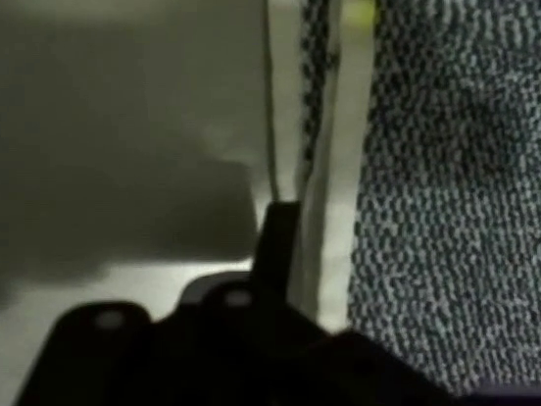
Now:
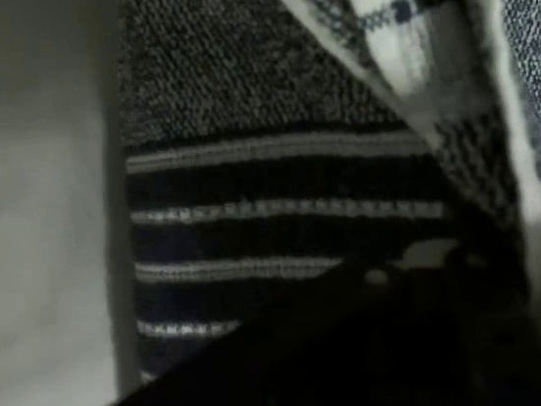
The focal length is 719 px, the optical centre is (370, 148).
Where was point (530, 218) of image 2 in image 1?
moved
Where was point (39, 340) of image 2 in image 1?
out of view
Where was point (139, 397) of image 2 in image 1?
on the gripper
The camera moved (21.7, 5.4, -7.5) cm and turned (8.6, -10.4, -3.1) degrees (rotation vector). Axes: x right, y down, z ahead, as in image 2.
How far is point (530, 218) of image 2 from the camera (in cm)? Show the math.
Match in image 1: it moved, so can't triangulate
Depth by eye ≈ 13.7 cm
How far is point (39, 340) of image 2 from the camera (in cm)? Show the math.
Match in image 1: out of view, so can't triangulate
Depth by eye ≈ 27.8 cm
